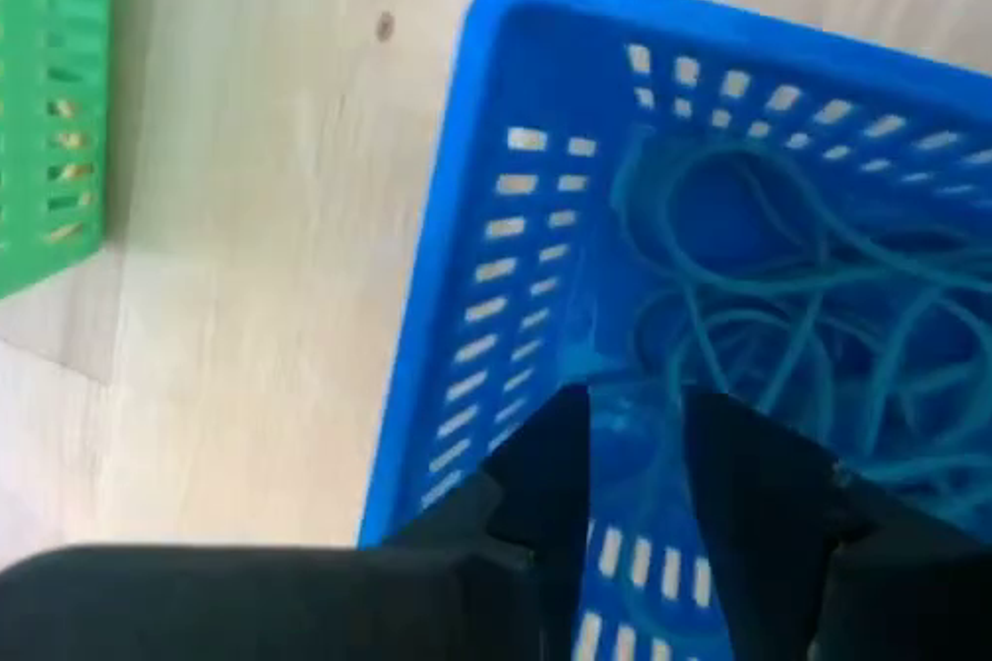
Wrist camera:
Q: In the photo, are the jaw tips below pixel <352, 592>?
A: no
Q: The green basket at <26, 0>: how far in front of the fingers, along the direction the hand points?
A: roughly 4.0 cm
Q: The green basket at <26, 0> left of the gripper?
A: yes
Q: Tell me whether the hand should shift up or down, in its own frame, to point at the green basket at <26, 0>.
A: up
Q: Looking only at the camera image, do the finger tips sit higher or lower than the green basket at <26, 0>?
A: lower
